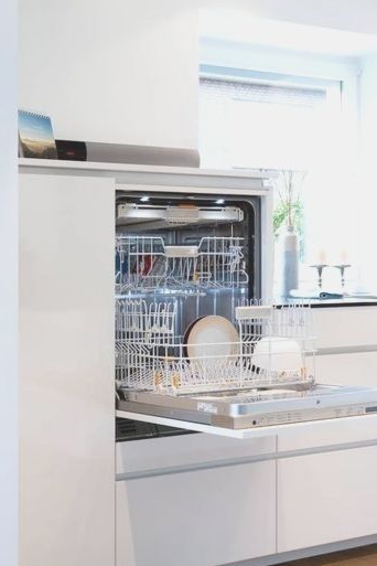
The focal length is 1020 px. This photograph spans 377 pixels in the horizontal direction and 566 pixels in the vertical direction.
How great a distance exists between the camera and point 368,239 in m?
4.89

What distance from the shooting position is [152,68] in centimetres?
396

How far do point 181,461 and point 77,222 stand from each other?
858 mm

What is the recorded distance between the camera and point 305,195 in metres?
4.83

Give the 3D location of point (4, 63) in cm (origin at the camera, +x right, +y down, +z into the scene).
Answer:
(-48, -57, 268)

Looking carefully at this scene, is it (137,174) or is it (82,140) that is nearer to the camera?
(137,174)

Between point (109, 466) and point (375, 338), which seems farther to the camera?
point (375, 338)

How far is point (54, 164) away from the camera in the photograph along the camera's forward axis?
3.06m

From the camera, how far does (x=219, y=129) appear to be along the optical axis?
4489 millimetres

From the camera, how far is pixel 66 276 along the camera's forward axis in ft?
10.1

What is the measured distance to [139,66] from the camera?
3.93 m

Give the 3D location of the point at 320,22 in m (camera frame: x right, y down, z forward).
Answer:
(0.57, -1.12, 4.40)

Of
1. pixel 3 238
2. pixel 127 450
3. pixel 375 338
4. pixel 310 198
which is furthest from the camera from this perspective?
pixel 310 198

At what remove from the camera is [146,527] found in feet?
10.6

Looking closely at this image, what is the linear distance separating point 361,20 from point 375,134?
1.92 ft

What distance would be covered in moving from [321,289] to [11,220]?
2.30m

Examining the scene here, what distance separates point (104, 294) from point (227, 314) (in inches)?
20.2

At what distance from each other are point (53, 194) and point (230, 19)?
5.00ft

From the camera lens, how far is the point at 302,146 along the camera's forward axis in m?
4.77

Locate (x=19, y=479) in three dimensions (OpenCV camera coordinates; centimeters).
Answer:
(-50, 57, 296)

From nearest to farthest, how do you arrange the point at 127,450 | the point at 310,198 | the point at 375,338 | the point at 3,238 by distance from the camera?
the point at 3,238 → the point at 127,450 → the point at 375,338 → the point at 310,198

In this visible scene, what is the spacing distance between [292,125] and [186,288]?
1678 mm

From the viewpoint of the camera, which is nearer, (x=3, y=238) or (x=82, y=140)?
(x=3, y=238)
